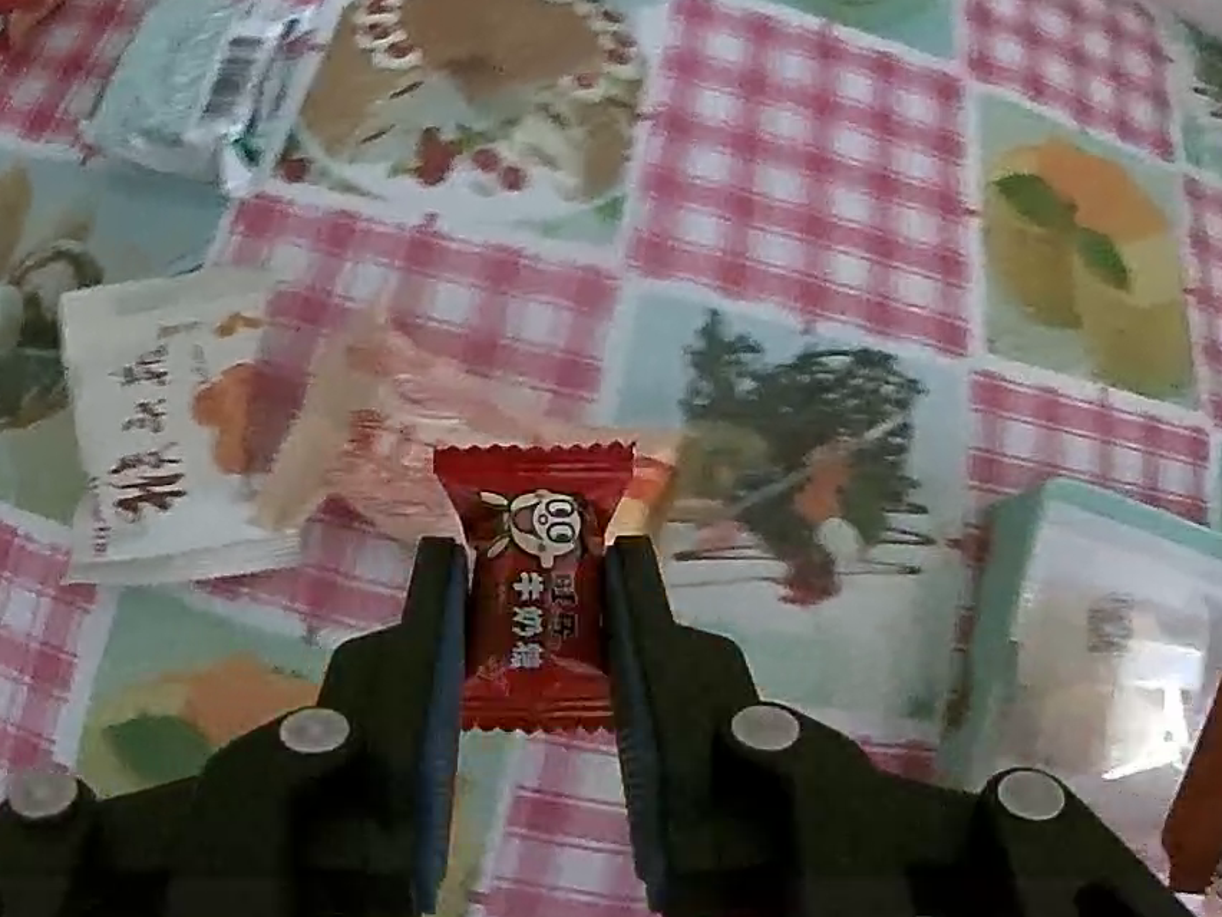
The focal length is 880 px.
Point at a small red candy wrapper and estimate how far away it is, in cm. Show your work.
Location: (531, 507)
Opposite edges: (533, 446), (541, 729)
Size in pixels = √((541 - 533)² + (729 - 446)²) = 283 px
Actual size ≈ 3.7 cm
Distance from the camera = focal length · actual size / size in pixels = 880 · 3.7 / 283 = 11.5 cm
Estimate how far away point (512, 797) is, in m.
0.20
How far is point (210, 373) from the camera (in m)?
0.22
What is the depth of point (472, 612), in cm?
10.9
